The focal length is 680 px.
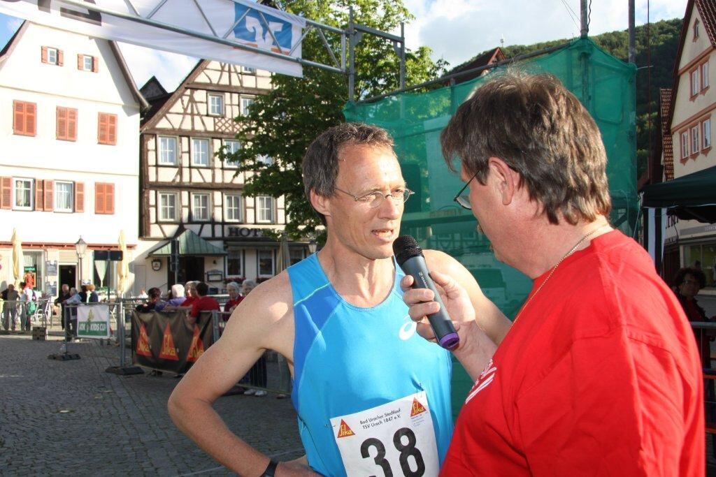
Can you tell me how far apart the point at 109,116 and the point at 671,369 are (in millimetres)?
33202

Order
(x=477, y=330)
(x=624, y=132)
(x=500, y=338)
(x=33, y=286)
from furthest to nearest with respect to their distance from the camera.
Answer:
(x=33, y=286) → (x=624, y=132) → (x=500, y=338) → (x=477, y=330)

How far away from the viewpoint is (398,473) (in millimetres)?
2137

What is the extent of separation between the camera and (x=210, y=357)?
7.50 feet

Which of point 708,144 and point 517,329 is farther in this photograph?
point 708,144

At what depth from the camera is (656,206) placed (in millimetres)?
6727

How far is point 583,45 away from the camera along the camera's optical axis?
214 inches

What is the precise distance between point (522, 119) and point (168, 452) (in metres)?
6.20

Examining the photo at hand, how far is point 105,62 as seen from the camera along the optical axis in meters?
31.4

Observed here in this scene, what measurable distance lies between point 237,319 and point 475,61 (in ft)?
117

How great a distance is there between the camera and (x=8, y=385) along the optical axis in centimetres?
1113

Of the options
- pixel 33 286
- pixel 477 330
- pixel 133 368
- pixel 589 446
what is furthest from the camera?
pixel 33 286

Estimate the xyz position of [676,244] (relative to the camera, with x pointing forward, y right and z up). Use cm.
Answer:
(3650, 1717, -30)

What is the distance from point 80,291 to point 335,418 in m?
23.9

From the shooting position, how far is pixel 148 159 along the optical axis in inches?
1334

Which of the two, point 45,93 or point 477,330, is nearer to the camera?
point 477,330

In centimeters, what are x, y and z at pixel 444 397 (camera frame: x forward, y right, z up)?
(231, 29, -54)

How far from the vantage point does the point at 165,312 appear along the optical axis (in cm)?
1139

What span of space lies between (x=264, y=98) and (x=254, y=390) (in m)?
13.7

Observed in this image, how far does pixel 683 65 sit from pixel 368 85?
20.1m

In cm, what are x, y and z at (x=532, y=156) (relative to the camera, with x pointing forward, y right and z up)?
(134, 34, 16)

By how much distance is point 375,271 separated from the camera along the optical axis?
8.04ft

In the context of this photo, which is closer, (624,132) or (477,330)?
(477,330)
